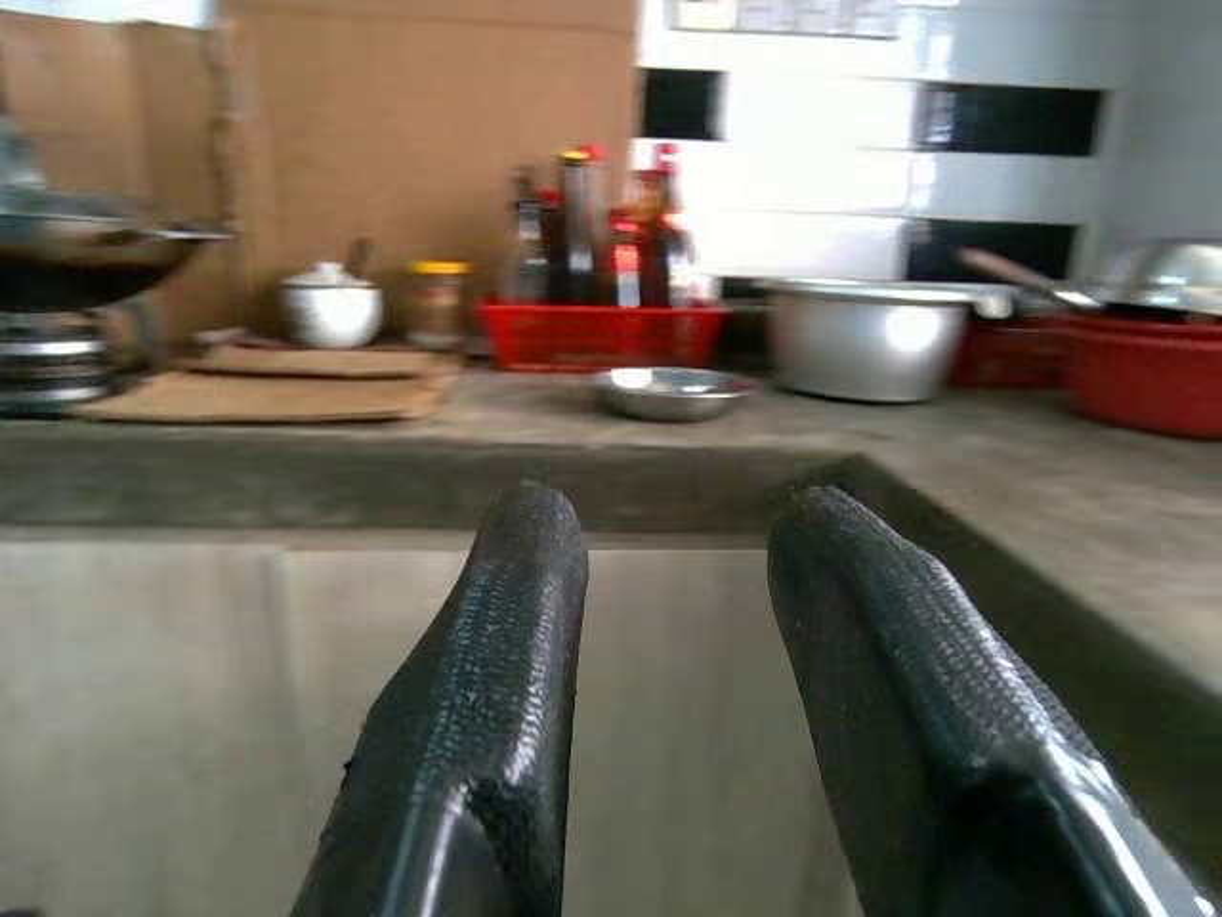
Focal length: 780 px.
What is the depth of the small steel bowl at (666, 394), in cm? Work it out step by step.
Physical size ≈ 14.2 cm
Edge pixels: (598, 394), (749, 394)
Apparent size = 749 − 598 = 151 px
Distance = focal length × physical size / apparent size = 780 × 14.2 / 151 = 73.4 cm
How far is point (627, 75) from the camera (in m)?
1.080
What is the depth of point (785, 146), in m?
1.128
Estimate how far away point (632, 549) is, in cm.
66.0
